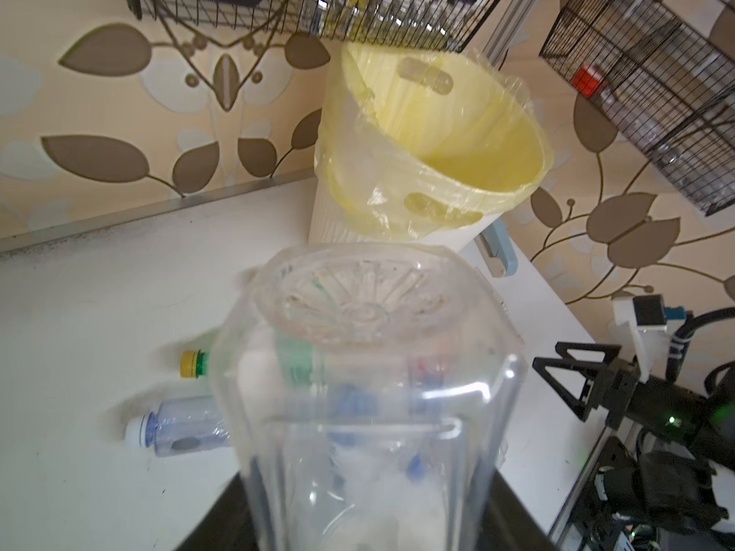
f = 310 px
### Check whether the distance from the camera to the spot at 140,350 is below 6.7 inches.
no

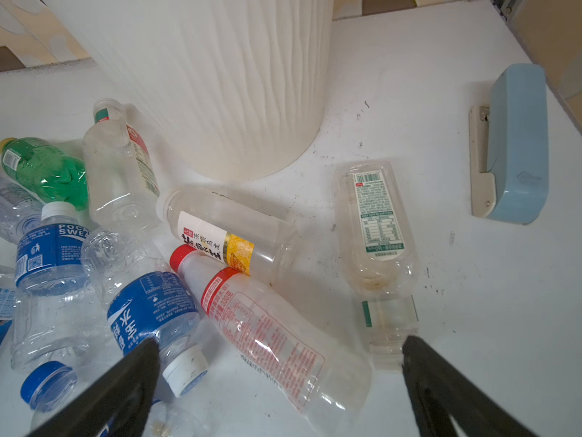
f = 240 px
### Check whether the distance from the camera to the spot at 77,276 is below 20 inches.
yes

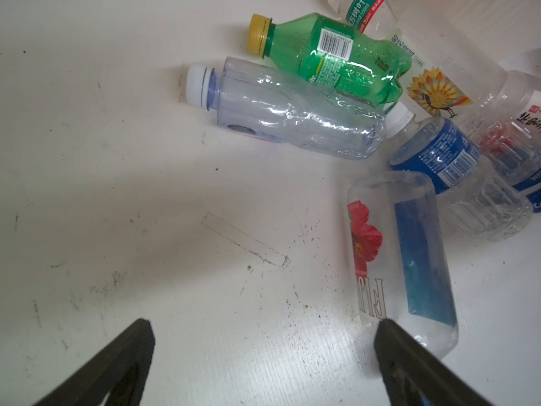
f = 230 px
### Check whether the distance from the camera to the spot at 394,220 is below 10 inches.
yes

